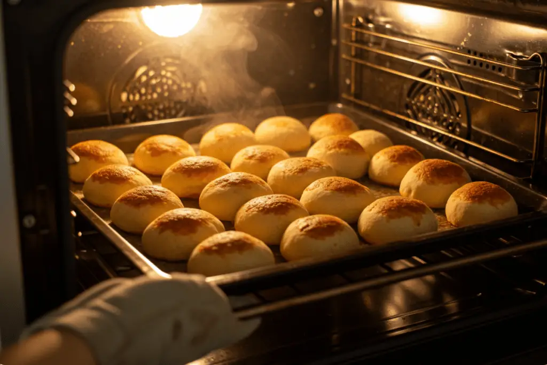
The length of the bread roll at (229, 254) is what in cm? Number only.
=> 7.2
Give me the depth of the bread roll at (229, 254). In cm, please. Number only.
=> 94.8
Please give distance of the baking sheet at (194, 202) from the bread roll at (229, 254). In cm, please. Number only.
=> 20.3
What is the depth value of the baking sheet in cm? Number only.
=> 114.1
